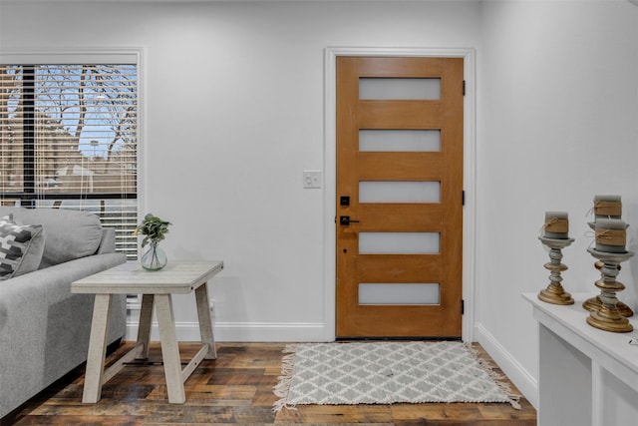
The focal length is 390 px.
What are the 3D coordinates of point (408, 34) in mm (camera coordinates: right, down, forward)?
(625, -1251, 2734)

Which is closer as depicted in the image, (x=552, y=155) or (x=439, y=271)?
(x=552, y=155)

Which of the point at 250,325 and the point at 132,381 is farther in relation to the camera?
the point at 250,325

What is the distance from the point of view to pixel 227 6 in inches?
108

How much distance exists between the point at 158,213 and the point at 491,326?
241 centimetres

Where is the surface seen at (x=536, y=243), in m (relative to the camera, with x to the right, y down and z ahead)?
(1.09, 0.16, 1.96)

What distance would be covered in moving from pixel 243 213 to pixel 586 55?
6.94ft

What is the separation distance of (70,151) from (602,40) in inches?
126

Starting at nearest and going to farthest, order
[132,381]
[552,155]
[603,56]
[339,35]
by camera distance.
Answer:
1. [603,56]
2. [552,155]
3. [132,381]
4. [339,35]

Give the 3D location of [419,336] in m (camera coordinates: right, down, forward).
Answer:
(0.72, 0.88, 2.79)

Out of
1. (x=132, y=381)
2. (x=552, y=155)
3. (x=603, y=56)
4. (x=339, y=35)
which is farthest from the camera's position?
(x=339, y=35)

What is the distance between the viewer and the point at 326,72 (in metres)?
2.73

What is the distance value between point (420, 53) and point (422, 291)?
1.68 meters

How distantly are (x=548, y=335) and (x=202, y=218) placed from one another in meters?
2.19

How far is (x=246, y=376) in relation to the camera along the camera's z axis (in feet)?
7.40

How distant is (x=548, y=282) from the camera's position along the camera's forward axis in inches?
72.8

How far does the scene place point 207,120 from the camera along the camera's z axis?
2760mm

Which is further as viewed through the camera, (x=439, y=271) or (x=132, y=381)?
(x=439, y=271)

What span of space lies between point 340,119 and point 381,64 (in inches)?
18.9

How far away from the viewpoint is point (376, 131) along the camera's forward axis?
278 centimetres

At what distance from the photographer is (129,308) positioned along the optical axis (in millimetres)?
2818

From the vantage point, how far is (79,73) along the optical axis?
2830 mm

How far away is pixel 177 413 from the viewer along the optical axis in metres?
1.88
